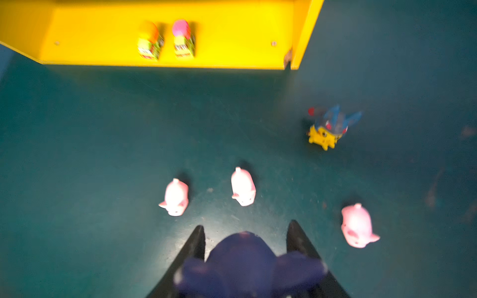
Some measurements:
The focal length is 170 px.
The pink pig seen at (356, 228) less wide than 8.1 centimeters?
Yes
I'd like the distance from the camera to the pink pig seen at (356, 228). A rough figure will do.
About 21 centimeters
